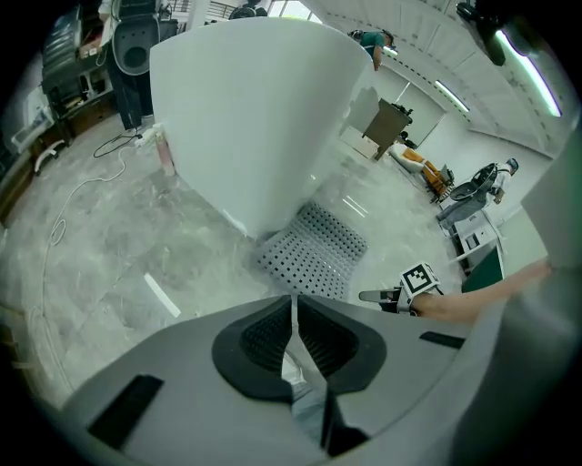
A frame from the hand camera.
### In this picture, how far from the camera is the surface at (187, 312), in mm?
323mm

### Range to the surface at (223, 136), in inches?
10in

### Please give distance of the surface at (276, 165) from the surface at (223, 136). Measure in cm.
15cm

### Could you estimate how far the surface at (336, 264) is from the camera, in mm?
579mm

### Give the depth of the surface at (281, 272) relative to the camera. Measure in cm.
47cm

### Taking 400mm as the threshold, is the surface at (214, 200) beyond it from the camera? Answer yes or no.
yes

